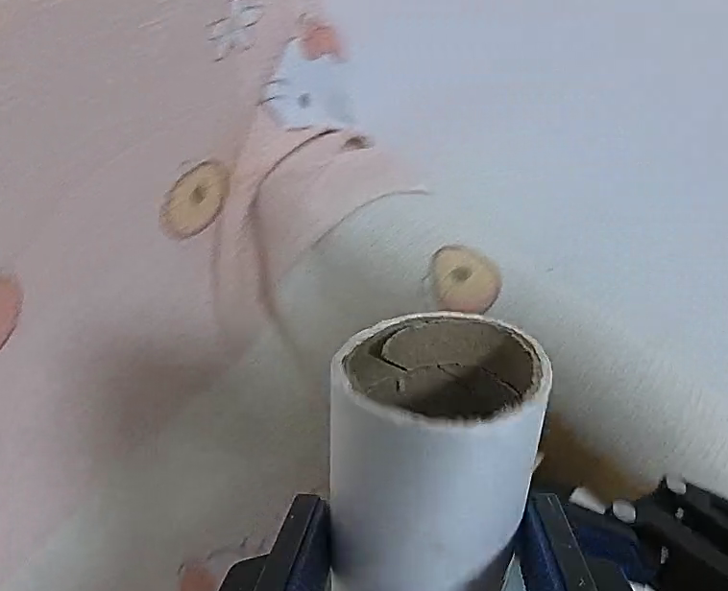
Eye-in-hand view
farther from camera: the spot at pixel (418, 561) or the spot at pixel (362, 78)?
The spot at pixel (362, 78).

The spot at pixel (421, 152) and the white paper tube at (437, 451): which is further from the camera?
The spot at pixel (421, 152).

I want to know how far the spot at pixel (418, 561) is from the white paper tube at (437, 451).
~2.4 cm.

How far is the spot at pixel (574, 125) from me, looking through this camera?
~48.2 cm.

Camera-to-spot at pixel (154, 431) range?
~50.7 cm.

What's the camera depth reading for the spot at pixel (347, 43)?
~54.8 cm.

